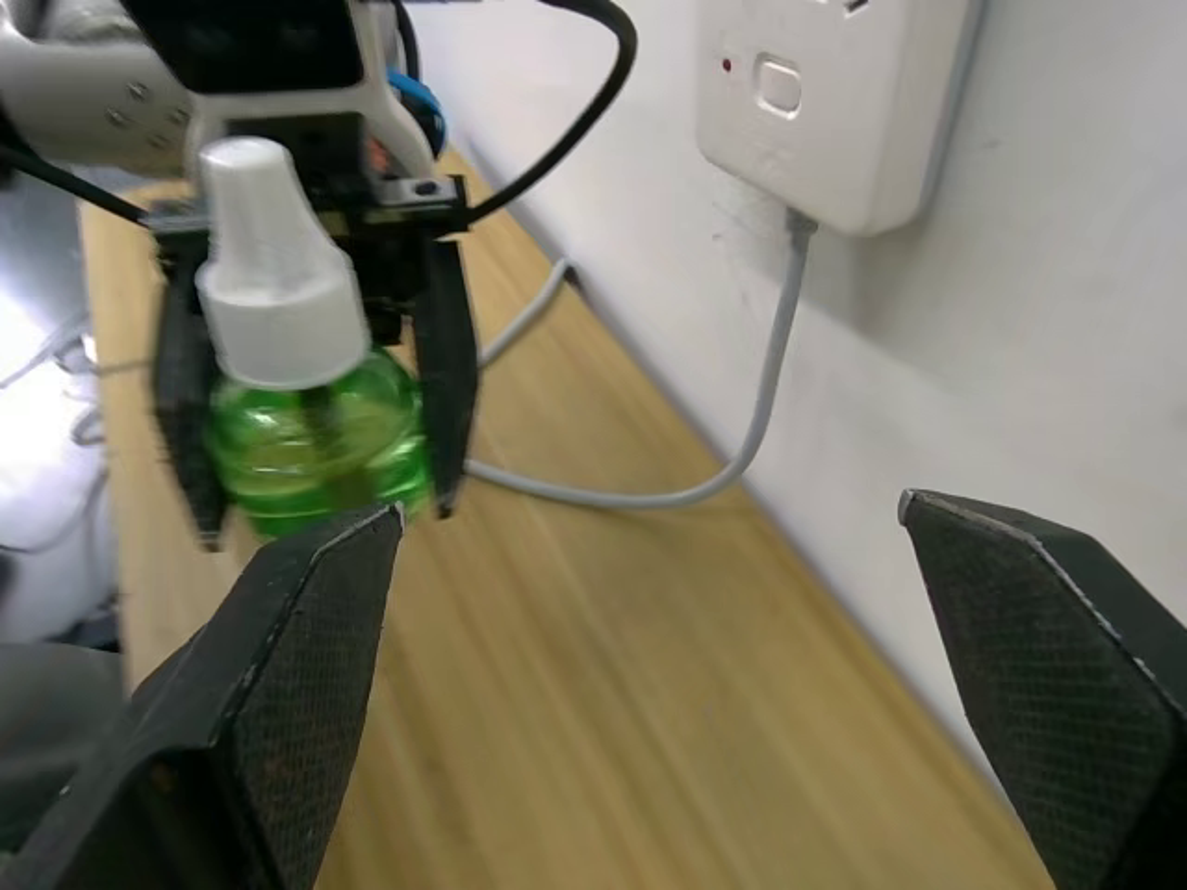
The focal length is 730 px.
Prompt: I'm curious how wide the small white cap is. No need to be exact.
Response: Around 25 millimetres.

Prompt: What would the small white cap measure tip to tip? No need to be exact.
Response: Around 45 millimetres.

